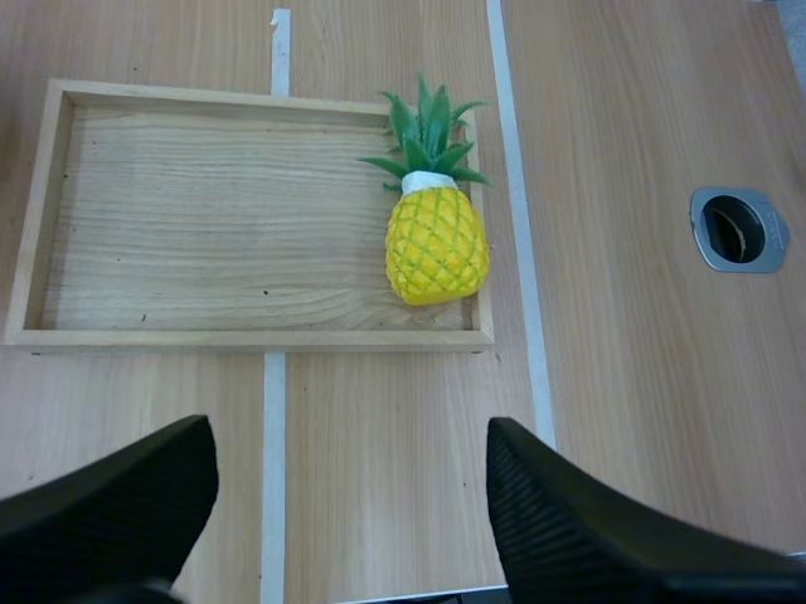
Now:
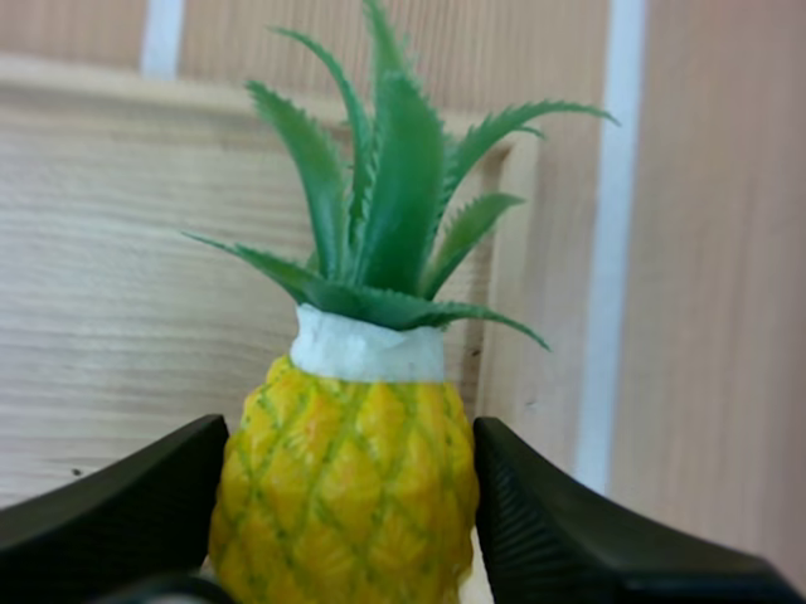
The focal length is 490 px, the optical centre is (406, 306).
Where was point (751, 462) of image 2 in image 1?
[602, 266]
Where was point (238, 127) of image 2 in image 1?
[333, 122]
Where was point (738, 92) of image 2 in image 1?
[557, 103]
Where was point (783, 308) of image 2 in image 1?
[600, 194]
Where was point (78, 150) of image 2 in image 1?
[250, 137]
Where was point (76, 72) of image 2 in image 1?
[258, 97]
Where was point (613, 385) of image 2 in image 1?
[530, 234]
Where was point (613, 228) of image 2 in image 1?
[514, 163]
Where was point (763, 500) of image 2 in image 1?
[612, 283]
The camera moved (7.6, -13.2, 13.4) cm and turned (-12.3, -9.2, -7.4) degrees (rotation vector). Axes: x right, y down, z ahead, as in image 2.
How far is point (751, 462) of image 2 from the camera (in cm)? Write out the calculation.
In image 1: (602, 266)
Lens distortion: small
Corrected for the turn = (602, 266) rotated by (12.3, 9.2, 7.4) degrees = (722, 183)
Parallax in y = 183 - 462 = -279 px
Pixels from centre = 183 - 306 = -123 px
Depth = (focal length * move down - pixels from centre * move ahead) / parallax = (490 * (-13.2) - (-123) * 13.4) / (-279) = (-6468 - (-1648.2)) / (-279) = -4819.8 / (-279) = 17.3 cm
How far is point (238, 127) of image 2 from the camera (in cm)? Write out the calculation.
In image 1: (333, 122)
Lens distortion: small
Corrected for the turn = (333, 122) rotated by (12.3, 9.2, 7.4) degrees = (443, -12)
Parallax in x = 443 - 238 = 205 px
Pixels from centre = 443 - 406 = 37 px
Depth = (focal length * move right - pixels from centre * move ahead) / parallax = (490 * 7.6 - 37 * 13.4) / 205 = (3724 - 495.8) / 205 = 3228.2 / 205 = 15.7 cm
